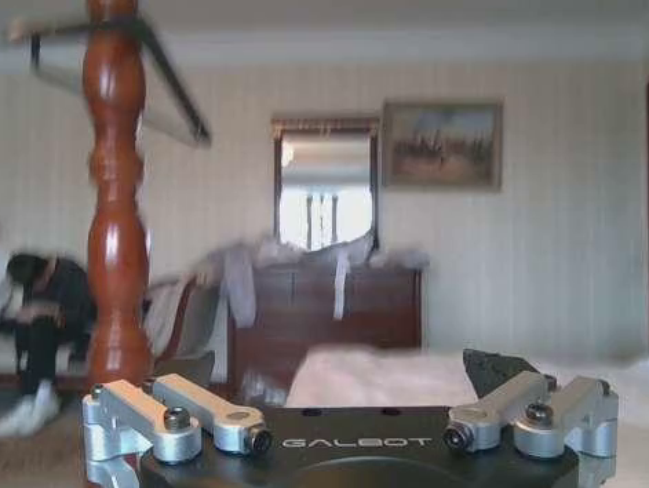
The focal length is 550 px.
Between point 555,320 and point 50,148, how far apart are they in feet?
12.29

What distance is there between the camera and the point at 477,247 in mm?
3734

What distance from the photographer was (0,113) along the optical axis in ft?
12.68

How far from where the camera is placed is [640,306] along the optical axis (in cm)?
368.2

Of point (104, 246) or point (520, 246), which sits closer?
point (104, 246)

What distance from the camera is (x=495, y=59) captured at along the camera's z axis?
12.267ft

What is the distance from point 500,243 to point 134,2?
11.071ft

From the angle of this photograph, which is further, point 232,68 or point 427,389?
point 232,68

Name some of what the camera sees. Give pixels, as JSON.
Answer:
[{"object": "black clothes hanger", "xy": [156, 54]}]

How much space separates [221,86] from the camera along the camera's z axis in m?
3.79

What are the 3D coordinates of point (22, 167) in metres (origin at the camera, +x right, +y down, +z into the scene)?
(-2.186, -0.555, 3.853)

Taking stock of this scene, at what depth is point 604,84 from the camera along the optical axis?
3714 mm

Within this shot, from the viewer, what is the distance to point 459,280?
3732mm

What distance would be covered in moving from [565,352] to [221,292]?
2328mm

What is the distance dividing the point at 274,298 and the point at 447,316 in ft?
4.03

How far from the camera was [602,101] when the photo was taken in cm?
371.4

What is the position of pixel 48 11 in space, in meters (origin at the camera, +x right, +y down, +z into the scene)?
(-1.751, -1.477, 3.360)

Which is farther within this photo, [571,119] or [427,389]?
[571,119]
